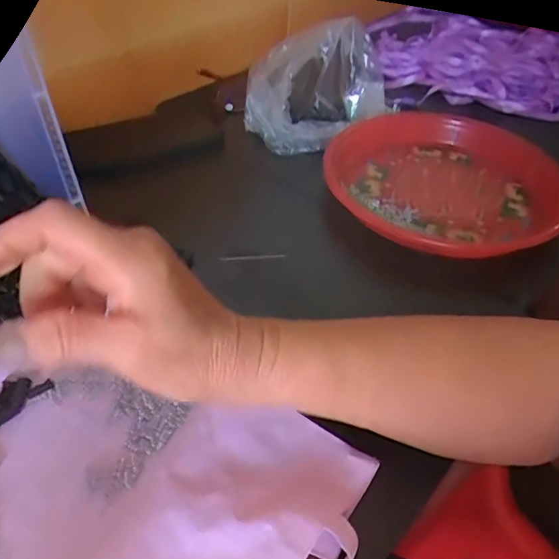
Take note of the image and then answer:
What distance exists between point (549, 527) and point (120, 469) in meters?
0.49

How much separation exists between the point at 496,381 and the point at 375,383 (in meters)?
0.07

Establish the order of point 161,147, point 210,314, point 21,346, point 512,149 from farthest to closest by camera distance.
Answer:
point 161,147, point 512,149, point 210,314, point 21,346

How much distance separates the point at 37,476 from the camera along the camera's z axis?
1.012 ft

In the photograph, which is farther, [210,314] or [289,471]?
[289,471]

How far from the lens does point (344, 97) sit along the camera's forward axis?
22.84 inches

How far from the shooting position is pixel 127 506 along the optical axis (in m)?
0.28

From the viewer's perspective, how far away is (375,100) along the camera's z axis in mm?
572

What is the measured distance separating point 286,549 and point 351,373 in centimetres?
9.4

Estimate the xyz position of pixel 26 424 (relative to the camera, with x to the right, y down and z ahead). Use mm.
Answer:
(-160, 92, 331)

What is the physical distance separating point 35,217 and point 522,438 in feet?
0.92

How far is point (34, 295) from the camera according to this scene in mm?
261

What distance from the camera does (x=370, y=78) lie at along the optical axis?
22.58 inches

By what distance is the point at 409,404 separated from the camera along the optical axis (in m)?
0.29

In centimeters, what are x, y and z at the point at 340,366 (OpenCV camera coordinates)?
(3.2, 4.6, 27.8)

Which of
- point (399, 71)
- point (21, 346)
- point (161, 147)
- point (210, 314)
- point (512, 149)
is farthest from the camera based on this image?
point (399, 71)

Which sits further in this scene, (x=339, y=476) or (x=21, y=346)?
(x=339, y=476)

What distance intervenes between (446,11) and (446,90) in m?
0.29

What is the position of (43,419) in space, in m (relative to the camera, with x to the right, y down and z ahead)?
(-0.151, 0.089, 0.334)

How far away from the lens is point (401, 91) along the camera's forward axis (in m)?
0.72

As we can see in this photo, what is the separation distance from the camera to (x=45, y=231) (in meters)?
0.23

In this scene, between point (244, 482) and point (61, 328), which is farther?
point (244, 482)

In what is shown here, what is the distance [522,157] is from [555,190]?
0.06m
